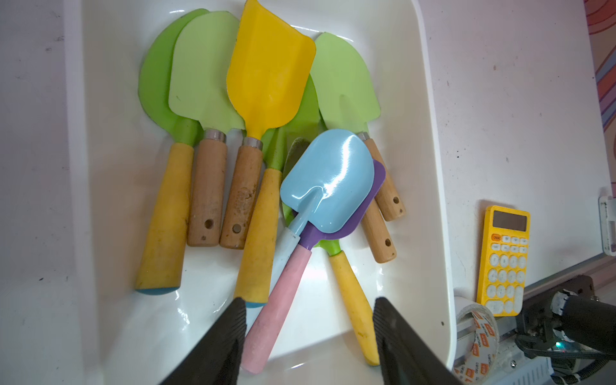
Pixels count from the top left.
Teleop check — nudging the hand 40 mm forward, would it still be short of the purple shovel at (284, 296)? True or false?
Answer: true
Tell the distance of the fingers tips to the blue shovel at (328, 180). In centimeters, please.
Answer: 10.9
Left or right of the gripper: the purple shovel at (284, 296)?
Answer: left
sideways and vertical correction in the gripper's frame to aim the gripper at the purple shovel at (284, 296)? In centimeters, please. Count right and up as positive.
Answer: (-2.0, -7.1)
